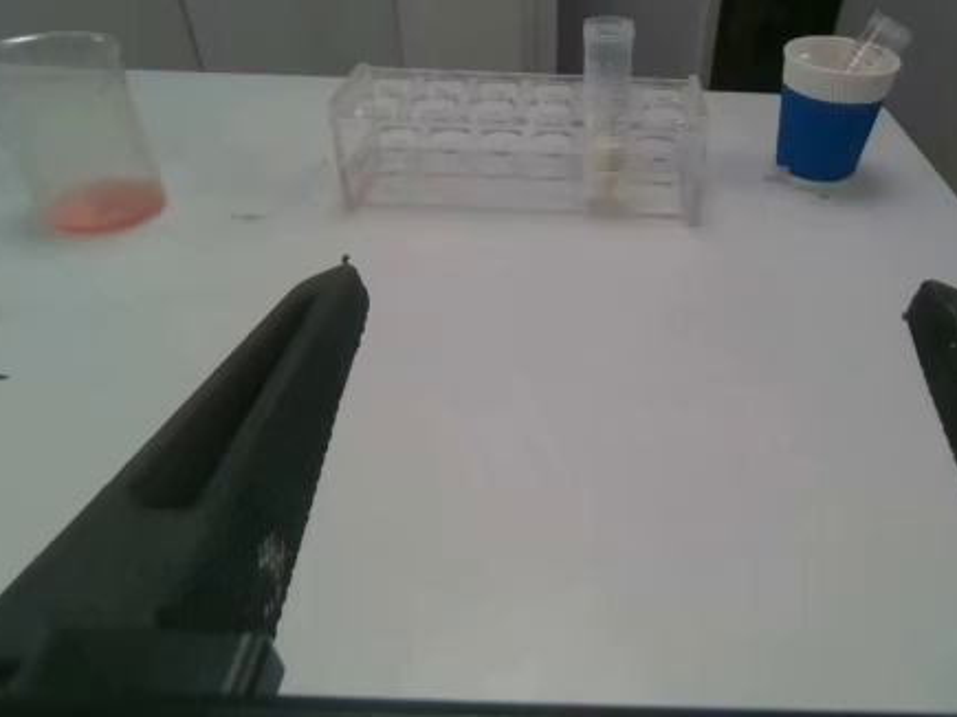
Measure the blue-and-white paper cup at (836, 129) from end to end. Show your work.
True size ≈ 10.3 cm
Edge pixels: (833, 180), (843, 38)
Size in the image = √((843 - 833)² + (180 - 38)²) = 142 px
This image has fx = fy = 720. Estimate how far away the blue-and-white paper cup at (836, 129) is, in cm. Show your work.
Distance = focal length · true size / size in the image = 720 · 10.3 / 142 = 52.2 cm
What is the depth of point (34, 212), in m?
0.47
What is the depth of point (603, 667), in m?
0.25
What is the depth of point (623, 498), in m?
0.31
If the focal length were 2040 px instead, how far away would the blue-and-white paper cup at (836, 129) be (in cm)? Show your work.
Distance = focal length · true size / size in the image = 2040 · 10.3 / 142 = 148.0 cm
